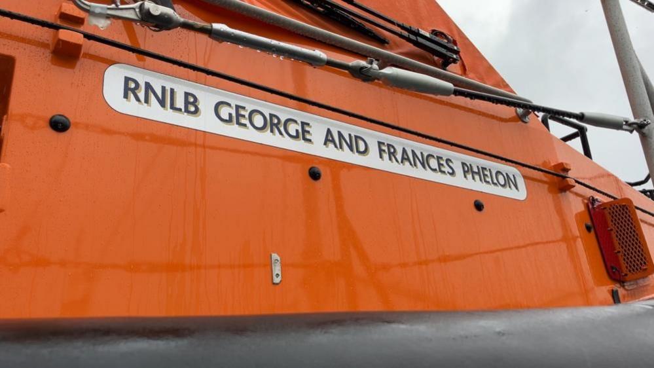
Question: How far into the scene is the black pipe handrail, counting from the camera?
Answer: 4.09 meters

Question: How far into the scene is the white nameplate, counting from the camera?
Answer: 2.27 meters

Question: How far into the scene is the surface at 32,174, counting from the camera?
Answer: 1.83 meters

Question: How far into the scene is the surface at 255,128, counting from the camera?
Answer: 2.18 meters

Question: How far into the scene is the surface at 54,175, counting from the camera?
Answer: 1.86 meters

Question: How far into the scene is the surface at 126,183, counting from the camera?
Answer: 1.93 meters

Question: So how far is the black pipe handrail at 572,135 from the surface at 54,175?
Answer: 2.82 meters

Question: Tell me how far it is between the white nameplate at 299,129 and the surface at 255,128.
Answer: 0.14 meters

